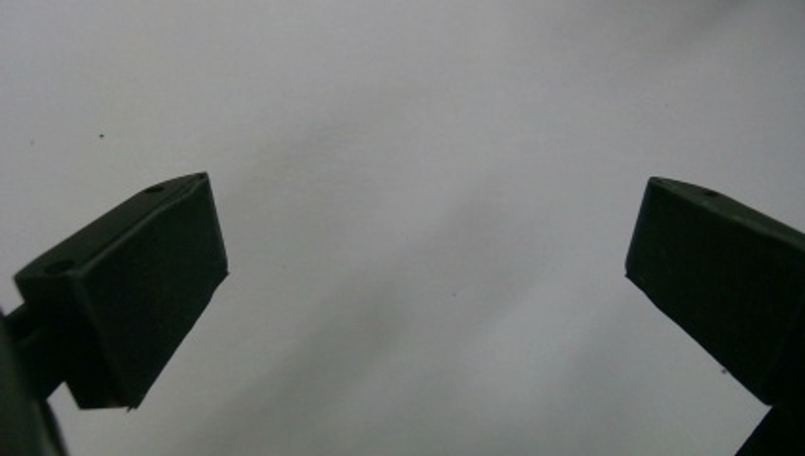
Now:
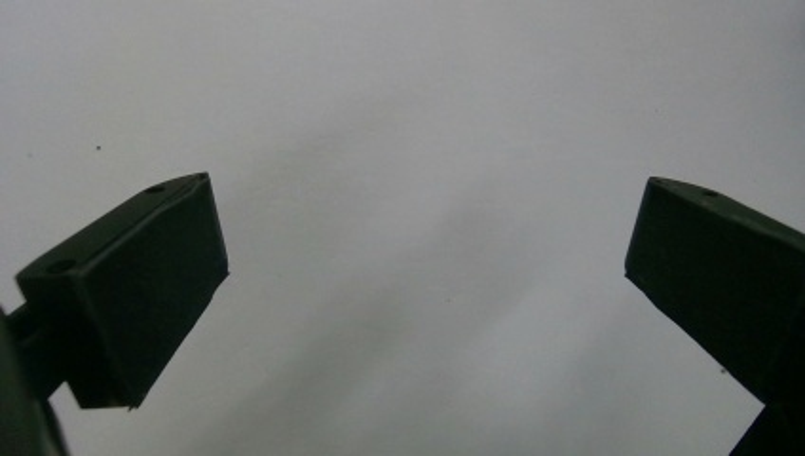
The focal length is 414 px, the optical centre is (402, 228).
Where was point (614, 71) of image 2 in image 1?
[624, 64]
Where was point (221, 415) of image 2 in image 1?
[223, 406]
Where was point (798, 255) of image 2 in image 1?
on the gripper
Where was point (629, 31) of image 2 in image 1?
[640, 24]
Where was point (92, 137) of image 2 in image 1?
[95, 125]
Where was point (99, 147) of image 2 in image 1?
[102, 135]
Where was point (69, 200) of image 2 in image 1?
[71, 188]
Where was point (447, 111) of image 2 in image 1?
[454, 103]
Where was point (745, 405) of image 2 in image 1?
[748, 406]
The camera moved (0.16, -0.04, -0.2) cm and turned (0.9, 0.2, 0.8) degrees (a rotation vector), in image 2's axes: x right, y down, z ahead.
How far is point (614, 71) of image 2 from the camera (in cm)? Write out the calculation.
In image 1: (624, 64)
Lens distortion: small
With the camera's turn undone = (624, 64) rotated by (-0.9, -0.2, -0.8) degrees = (619, 69)
Parallax in x = 619 - 614 = 5 px, too small to triangulate
Depth ≈ 21.4 cm
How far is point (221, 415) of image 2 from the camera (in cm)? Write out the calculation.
In image 1: (223, 406)
Lens distortion: small
With the camera's turn undone = (223, 406) rotated by (-0.9, -0.2, -0.8) degrees = (223, 417)
Parallax in x = 223 - 221 = 2 px, too small to triangulate
Depth ≈ 14.1 cm
